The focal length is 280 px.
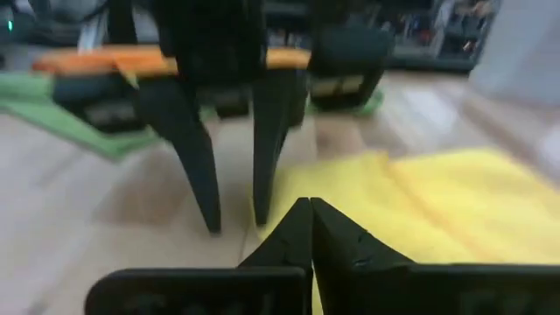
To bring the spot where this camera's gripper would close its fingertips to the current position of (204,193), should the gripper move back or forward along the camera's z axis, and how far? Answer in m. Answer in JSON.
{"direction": "forward", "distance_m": 0.043}

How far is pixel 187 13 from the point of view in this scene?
13.7 centimetres

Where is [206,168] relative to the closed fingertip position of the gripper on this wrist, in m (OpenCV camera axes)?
(-0.051, -0.013, 0.044)

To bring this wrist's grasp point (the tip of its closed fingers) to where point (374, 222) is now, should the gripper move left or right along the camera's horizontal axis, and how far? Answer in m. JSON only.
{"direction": "right", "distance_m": 0.041}

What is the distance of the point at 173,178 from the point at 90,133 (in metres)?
0.105

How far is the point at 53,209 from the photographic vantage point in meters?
0.161

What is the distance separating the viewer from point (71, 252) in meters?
0.137

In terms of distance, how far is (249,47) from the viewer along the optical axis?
0.158 meters

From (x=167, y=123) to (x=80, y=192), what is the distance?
0.079 meters

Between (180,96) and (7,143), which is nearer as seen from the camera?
(180,96)

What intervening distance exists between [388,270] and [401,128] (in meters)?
0.276

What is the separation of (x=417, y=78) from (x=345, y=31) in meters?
0.386

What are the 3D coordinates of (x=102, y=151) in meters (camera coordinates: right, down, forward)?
(-0.138, -0.006, 0.218)

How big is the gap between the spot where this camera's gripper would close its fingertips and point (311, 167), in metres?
0.105

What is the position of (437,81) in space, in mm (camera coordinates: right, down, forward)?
(257, -127, 467)

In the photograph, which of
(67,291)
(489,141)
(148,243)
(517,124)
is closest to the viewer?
(67,291)

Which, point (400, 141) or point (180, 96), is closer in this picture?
point (180, 96)

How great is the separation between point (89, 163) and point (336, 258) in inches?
8.00

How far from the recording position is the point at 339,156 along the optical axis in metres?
0.235

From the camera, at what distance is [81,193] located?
0.175 meters

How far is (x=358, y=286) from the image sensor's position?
5.7 cm

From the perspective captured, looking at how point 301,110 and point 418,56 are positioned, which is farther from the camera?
point 418,56

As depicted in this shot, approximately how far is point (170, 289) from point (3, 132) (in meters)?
0.296

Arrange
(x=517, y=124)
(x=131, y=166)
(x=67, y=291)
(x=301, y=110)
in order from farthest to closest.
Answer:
1. (x=517, y=124)
2. (x=131, y=166)
3. (x=301, y=110)
4. (x=67, y=291)

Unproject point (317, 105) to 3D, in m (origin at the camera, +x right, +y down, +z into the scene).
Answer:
(0.026, -0.039, 0.205)

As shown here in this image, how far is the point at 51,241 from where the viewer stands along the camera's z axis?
14.3cm

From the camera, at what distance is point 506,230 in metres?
0.161
